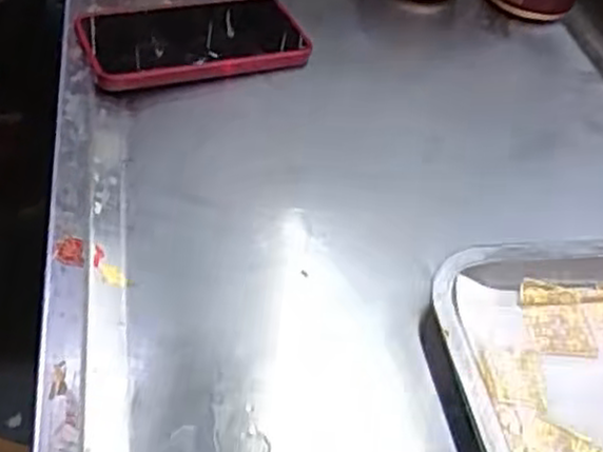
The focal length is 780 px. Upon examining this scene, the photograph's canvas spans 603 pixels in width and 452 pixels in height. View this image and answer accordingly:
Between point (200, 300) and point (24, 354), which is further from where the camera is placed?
point (24, 354)

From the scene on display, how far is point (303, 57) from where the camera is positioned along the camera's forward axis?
0.589 metres

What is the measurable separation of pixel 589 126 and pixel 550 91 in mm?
44

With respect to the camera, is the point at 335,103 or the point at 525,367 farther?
the point at 335,103

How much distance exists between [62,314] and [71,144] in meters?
0.128

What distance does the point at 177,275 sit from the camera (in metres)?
0.446

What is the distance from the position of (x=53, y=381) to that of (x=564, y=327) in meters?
0.274

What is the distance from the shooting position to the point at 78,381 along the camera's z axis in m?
0.384

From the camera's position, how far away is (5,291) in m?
1.134

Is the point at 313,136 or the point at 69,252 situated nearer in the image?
the point at 69,252

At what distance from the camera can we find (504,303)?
0.459 metres

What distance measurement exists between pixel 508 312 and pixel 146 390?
20.2cm

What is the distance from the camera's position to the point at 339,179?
516mm

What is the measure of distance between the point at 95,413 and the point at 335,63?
33.7 cm

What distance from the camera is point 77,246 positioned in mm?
437

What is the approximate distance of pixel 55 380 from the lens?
379 millimetres

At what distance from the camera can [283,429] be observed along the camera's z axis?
0.395 meters

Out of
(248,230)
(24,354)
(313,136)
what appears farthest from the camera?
(24,354)

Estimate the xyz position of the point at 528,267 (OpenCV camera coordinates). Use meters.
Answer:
(0.123, 0.021, 0.474)

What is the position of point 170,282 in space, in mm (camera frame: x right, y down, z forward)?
(-76, 32, 441)

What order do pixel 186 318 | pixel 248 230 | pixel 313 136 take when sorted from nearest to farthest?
pixel 186 318, pixel 248 230, pixel 313 136

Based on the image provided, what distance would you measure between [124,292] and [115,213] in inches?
2.19

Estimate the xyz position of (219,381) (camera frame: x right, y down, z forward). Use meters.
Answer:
(-0.044, 0.078, 0.405)
